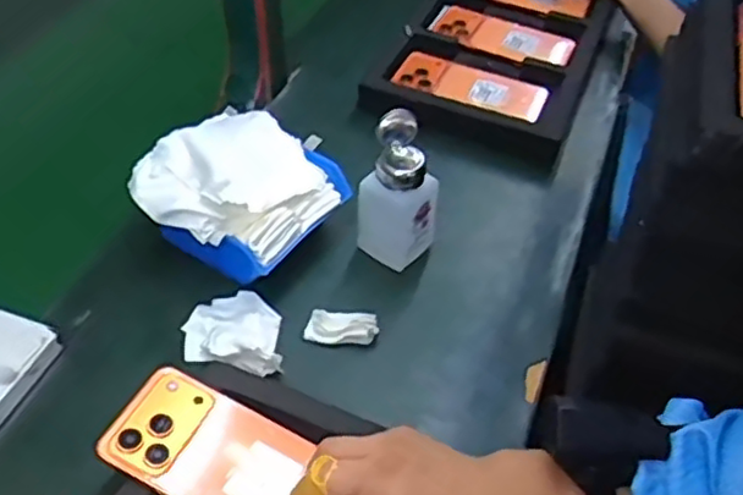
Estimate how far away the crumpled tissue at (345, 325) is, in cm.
61.3
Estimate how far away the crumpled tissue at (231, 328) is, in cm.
60.2
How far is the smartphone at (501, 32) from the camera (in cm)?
91.6
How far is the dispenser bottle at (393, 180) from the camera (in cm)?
64.0
